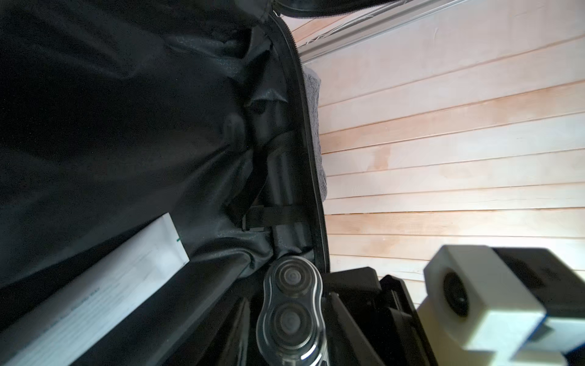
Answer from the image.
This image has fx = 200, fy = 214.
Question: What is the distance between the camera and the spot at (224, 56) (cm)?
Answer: Depth: 20.4 centimeters.

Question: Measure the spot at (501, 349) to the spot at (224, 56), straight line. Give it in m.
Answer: I get 0.263 meters.

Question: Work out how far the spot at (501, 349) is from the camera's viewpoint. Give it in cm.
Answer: Roughly 7.8 centimeters from the viewpoint.

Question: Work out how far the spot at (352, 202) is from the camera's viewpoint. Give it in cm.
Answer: I'd say 63.3 centimeters.

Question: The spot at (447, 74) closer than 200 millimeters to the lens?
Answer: no

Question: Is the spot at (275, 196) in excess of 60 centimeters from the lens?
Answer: no

